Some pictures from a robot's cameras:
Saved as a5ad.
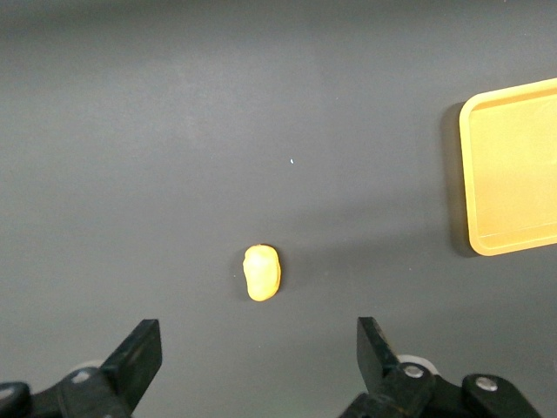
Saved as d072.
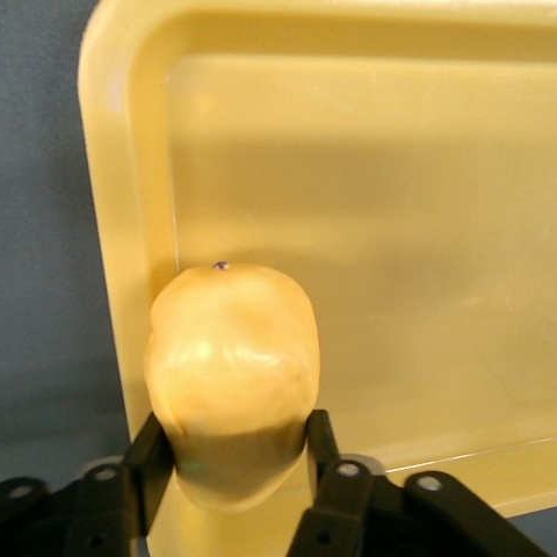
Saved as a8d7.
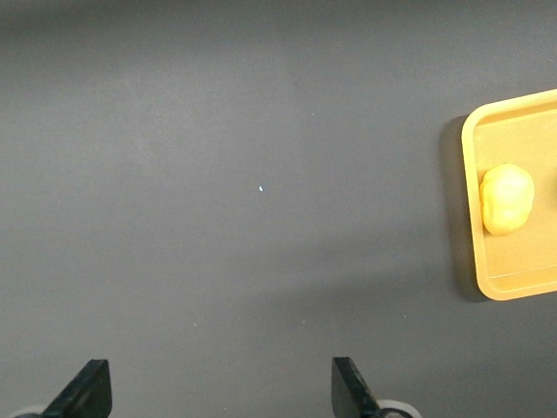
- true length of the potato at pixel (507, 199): 0.089 m.
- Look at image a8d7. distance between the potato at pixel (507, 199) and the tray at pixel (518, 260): 0.116 m.
